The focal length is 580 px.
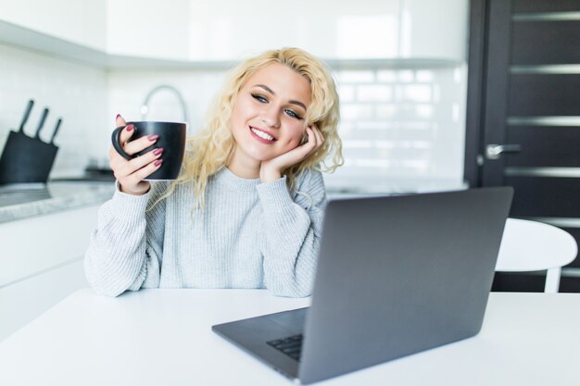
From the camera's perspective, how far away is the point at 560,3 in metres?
2.80

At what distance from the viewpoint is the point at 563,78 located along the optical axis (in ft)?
9.29

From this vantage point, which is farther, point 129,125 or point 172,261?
point 172,261

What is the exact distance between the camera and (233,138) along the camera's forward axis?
136cm

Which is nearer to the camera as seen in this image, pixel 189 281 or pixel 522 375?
pixel 522 375

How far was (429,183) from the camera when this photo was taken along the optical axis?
8.49 ft

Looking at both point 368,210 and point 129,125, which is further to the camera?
point 129,125

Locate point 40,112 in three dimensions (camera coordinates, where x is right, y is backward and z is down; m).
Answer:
(-1.07, -2.49, -0.34)

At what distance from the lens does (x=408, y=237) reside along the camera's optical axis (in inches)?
26.3

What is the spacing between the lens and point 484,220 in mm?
746

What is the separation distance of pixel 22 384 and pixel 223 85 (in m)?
0.91

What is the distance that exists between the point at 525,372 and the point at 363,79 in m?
2.37

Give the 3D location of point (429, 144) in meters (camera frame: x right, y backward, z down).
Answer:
(0.70, -2.94, -0.24)

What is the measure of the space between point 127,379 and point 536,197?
2.62 metres

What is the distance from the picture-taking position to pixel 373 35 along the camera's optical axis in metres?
2.65

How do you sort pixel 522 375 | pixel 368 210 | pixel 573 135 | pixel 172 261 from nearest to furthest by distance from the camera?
pixel 368 210, pixel 522 375, pixel 172 261, pixel 573 135

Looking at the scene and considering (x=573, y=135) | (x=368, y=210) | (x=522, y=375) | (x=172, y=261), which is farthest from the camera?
(x=573, y=135)

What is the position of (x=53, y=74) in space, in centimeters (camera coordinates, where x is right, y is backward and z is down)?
(-106, -261, -53)

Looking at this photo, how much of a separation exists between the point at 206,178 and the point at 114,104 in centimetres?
199

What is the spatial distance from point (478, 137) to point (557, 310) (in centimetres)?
201

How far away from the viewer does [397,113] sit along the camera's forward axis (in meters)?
2.95

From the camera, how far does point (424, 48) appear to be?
2637 millimetres

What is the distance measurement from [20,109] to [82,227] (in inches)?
26.2
